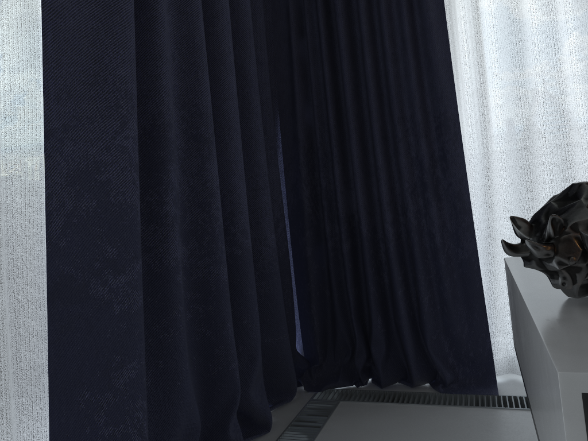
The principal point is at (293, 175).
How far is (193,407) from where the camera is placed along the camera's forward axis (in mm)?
1241

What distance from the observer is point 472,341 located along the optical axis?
1.75 metres

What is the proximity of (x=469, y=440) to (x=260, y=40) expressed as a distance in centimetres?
144

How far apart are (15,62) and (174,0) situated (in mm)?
547

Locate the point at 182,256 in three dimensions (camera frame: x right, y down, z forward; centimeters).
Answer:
(-28, 21, 130)

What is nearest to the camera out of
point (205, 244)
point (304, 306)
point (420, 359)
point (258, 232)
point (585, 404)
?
point (585, 404)

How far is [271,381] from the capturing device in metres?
1.72

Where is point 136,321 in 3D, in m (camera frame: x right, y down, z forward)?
(-0.32, 0.30, 1.02)

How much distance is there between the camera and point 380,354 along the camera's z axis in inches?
71.1

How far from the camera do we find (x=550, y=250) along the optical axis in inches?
22.5

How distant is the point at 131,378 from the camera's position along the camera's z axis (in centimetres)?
100

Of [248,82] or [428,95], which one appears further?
[428,95]

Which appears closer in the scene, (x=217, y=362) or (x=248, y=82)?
(x=217, y=362)

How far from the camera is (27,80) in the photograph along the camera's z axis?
90cm

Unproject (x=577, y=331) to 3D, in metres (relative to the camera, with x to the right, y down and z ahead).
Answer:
(0.28, 0.16, 0.51)

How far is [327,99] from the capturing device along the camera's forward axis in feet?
6.22

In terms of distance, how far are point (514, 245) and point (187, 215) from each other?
89 centimetres

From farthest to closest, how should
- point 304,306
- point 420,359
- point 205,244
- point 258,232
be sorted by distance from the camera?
point 304,306 → point 420,359 → point 258,232 → point 205,244

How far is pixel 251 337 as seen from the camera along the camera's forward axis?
149 cm

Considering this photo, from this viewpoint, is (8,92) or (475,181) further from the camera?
(475,181)

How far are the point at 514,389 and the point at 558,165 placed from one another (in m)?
0.77

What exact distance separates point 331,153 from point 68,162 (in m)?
1.15

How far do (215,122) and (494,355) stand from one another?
126 centimetres
